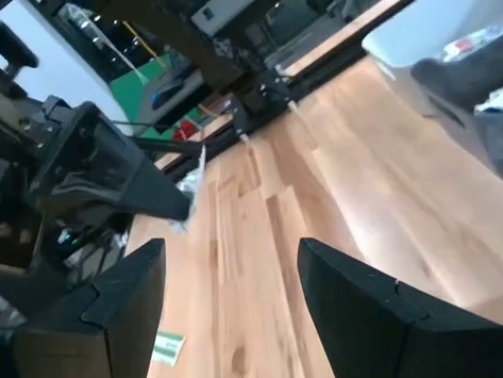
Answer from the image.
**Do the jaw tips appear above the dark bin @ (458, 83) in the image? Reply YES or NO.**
NO

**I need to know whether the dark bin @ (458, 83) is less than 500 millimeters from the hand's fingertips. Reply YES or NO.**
YES

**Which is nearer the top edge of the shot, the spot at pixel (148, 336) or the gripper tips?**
the gripper tips

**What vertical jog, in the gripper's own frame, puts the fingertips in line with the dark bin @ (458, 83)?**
up: 36 millimeters

